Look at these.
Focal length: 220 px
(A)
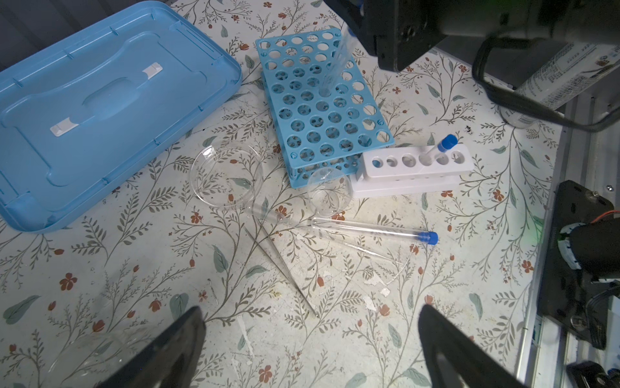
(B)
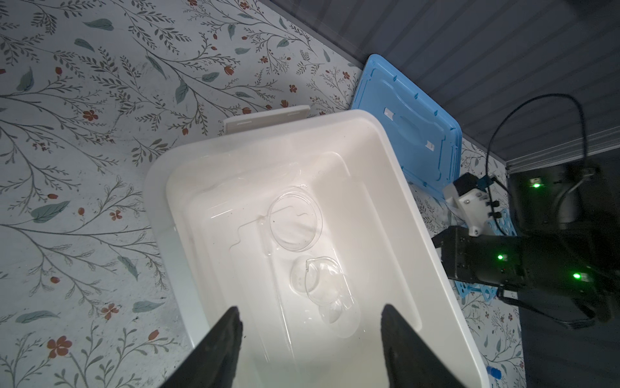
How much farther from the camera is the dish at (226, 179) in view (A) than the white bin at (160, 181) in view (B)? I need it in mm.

145 mm.

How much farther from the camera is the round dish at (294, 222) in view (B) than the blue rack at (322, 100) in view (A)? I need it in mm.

88 mm.

